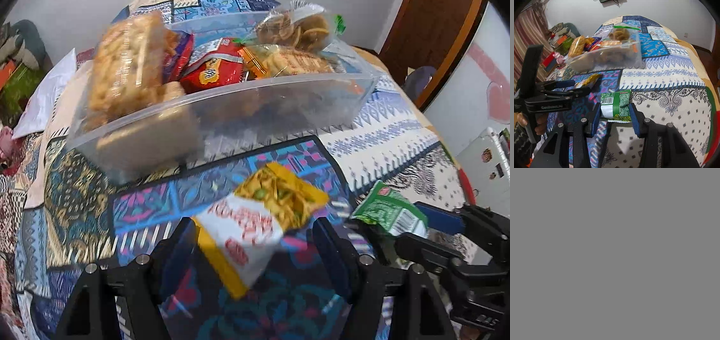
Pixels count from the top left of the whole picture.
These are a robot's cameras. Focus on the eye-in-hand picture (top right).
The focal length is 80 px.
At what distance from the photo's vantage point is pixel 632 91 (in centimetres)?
16.4

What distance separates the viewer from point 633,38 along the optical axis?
0.180 metres

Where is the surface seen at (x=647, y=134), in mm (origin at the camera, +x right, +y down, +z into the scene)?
(29, 44, 58)

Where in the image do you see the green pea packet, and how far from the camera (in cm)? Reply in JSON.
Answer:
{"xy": [617, 104], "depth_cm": 11.1}

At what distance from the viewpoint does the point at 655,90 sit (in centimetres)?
14.7

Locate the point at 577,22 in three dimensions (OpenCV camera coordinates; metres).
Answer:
(-0.804, -1.335, 1.156)

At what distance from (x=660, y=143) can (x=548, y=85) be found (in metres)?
0.251

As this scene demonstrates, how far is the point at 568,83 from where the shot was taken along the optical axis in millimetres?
195

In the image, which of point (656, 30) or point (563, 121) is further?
point (656, 30)

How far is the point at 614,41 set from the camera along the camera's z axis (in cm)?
18.4

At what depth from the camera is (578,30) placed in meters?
1.334

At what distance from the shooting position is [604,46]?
0.184 meters

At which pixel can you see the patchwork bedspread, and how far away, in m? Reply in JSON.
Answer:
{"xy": [675, 90], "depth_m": 0.126}

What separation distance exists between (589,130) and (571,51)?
0.818 ft

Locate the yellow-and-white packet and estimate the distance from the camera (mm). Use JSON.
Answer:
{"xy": [590, 80], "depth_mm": 184}

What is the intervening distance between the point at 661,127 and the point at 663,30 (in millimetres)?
544

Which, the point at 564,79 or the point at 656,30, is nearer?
the point at 564,79

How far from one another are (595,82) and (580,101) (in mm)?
68

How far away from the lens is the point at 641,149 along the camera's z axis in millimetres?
95

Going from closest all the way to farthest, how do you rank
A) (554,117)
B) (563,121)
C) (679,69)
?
(679,69) → (563,121) → (554,117)
